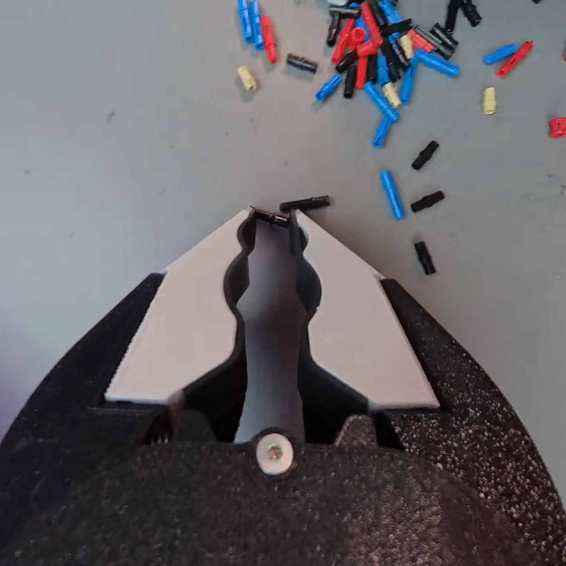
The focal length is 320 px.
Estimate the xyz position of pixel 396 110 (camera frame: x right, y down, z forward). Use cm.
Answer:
(5.8, -9.0, 15.7)

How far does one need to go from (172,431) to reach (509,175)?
187 millimetres

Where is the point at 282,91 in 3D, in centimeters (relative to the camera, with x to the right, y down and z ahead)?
(-0.1, -9.9, 15.3)

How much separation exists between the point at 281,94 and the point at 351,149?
4.6 centimetres

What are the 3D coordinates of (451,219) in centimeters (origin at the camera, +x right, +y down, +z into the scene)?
(8.3, -3.3, 16.0)

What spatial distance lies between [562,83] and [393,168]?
0.340 ft

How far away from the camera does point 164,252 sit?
150mm

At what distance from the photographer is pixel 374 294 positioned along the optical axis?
0.09 m

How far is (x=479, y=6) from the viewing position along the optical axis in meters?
0.16

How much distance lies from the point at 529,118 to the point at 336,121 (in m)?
0.10

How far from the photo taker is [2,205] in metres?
0.14

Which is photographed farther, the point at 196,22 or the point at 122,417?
the point at 196,22

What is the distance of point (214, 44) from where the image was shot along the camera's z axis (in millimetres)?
150

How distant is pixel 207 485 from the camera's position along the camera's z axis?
52 millimetres

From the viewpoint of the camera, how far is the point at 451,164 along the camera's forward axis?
15.9 cm

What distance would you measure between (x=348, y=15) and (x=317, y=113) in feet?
0.18

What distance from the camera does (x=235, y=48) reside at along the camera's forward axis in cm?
15.1

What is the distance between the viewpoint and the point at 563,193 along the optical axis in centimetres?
16.3

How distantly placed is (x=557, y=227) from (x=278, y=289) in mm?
144
